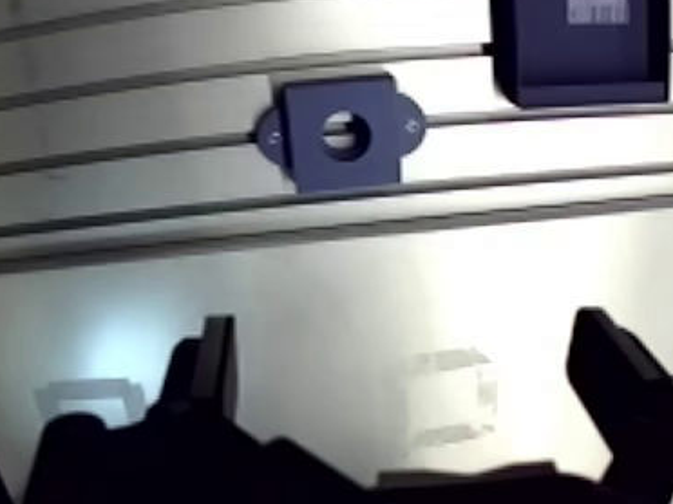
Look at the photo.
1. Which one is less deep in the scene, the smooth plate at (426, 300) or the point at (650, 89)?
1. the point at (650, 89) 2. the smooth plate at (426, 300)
1
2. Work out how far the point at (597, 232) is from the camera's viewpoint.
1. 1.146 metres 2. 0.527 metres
2
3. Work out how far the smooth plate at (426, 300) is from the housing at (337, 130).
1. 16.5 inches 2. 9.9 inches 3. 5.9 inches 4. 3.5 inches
3
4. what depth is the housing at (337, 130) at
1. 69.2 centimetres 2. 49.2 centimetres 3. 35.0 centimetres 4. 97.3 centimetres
2
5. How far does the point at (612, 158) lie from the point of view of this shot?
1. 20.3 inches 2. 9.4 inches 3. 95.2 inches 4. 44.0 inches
1
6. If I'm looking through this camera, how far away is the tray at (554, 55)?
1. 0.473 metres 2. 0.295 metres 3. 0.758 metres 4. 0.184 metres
1
